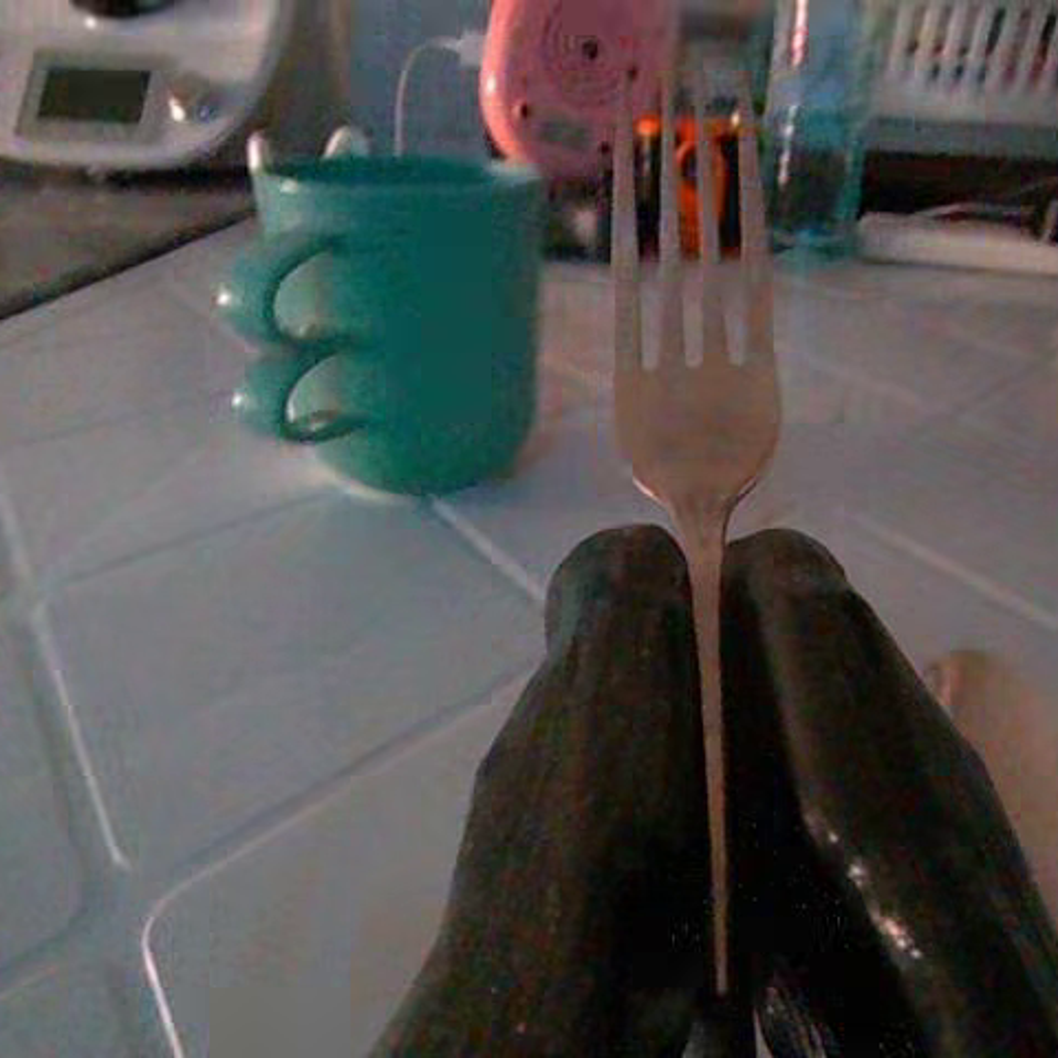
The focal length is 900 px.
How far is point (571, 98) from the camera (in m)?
0.60
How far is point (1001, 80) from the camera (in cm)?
63.6
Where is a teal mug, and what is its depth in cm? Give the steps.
Position in the image: (384, 296)
Edges: (224, 317), (537, 330)
Size in pixels = sqrt((537 - 224)^2 + (330 - 317)^2) = 313 px
True size ≈ 8.4 cm
Distance from the camera = focal length * true size / size in pixels = 900 * 8.4 / 313 = 24.2 cm
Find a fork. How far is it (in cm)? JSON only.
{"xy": [699, 424], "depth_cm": 11.8}
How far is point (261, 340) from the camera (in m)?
0.22
